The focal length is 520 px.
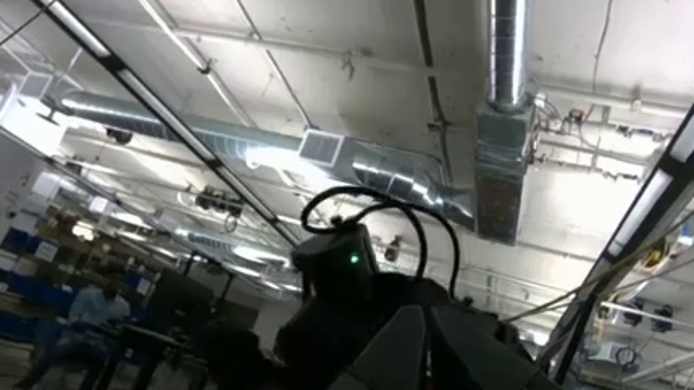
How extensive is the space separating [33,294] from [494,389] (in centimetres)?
572.0

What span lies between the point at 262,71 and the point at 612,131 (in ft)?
7.189

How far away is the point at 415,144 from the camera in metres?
3.660

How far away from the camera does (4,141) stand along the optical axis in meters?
5.106

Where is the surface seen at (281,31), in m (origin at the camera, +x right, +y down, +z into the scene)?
(-0.372, -0.942, 3.135)

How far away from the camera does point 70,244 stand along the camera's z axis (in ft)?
17.097

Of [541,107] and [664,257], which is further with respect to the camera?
[664,257]

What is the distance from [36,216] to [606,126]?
499.4 centimetres

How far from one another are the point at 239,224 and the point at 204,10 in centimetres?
262.4

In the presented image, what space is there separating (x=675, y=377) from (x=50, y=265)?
5924 millimetres

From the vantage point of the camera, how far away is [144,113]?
427.6 cm

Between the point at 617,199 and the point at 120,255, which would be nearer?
the point at 617,199

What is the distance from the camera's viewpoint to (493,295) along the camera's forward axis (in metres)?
4.999

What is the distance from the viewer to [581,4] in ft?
7.403

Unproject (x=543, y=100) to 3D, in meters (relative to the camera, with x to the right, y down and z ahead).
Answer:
(1.052, -0.504, 2.780)

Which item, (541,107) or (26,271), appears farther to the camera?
(26,271)

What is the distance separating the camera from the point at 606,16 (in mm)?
2262

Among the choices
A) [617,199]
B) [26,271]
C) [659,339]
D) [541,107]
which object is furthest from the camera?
[26,271]

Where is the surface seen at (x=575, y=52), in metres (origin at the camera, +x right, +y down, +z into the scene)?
(1.092, -0.681, 2.482)

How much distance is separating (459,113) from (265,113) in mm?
1518

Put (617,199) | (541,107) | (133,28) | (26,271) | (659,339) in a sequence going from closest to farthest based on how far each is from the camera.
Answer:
(541,107) → (617,199) → (133,28) → (659,339) → (26,271)

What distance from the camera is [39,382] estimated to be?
13.641ft

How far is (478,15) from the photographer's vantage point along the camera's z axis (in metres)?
2.530
